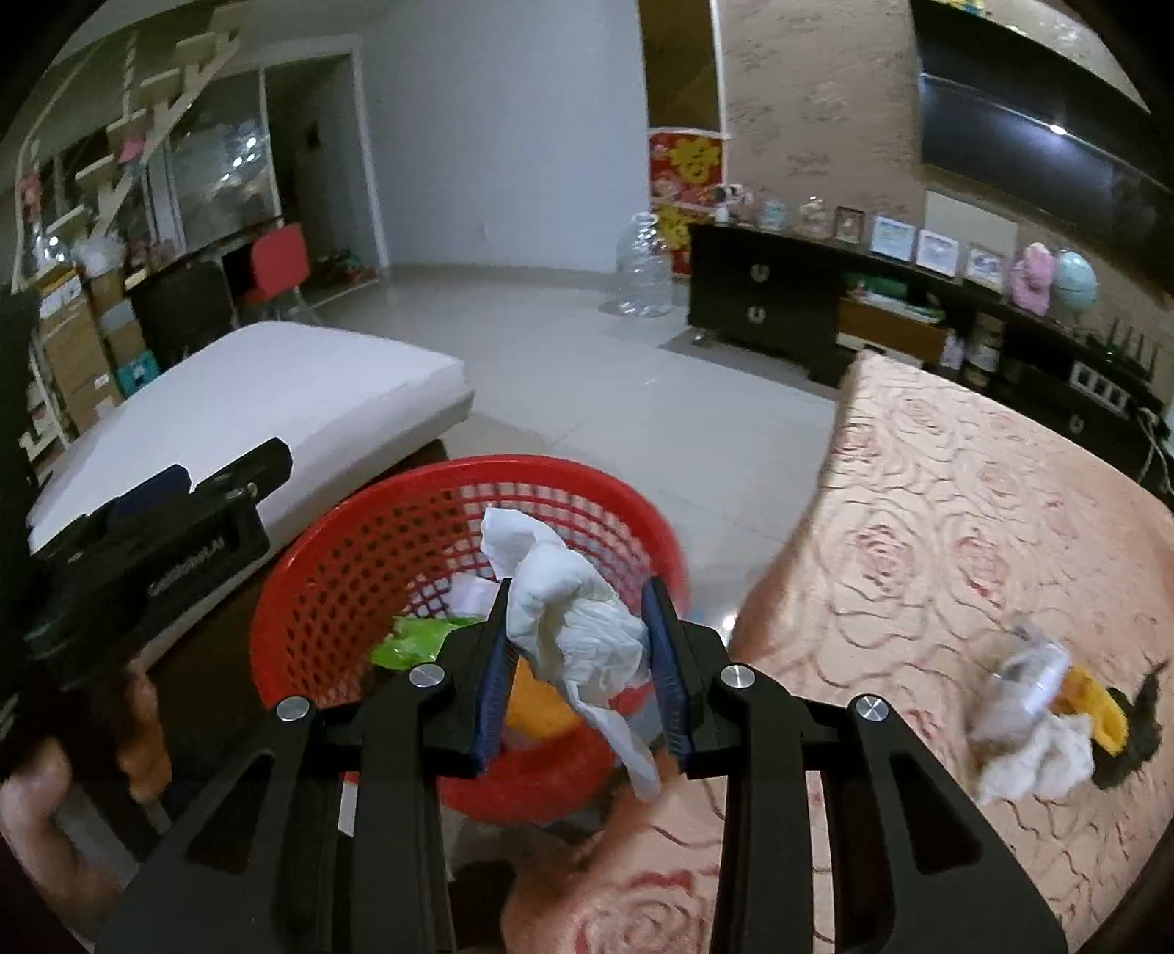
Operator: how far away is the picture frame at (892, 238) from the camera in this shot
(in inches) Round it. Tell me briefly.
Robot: The picture frame at (892, 238) appears at a camera distance of 37 inches.
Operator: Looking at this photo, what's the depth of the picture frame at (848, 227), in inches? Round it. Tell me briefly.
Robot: The picture frame at (848, 227) lies at roughly 40 inches from the camera.
